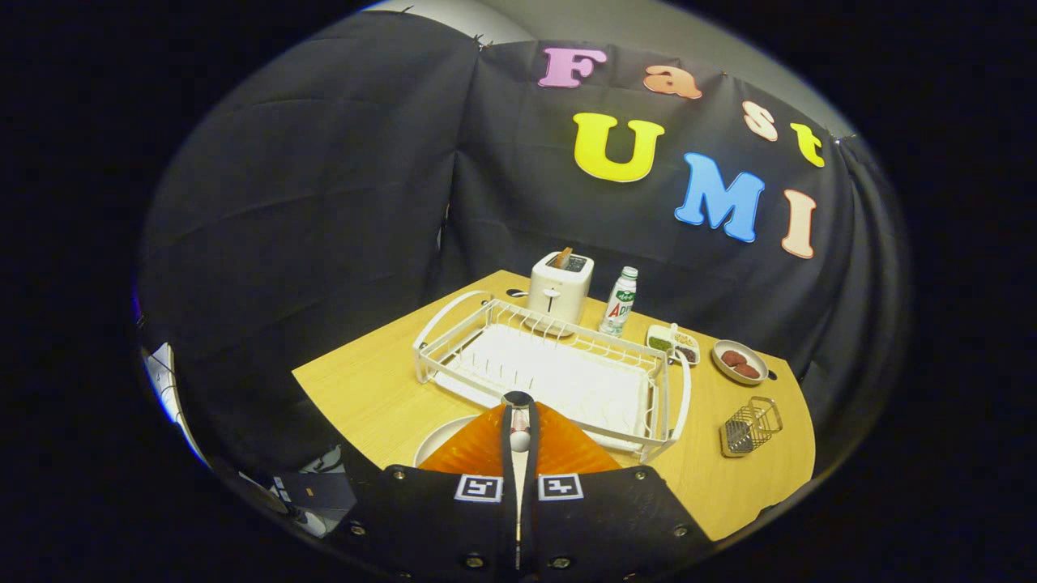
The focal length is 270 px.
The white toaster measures 4.9 inches across.
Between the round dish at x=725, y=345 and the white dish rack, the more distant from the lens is the round dish.
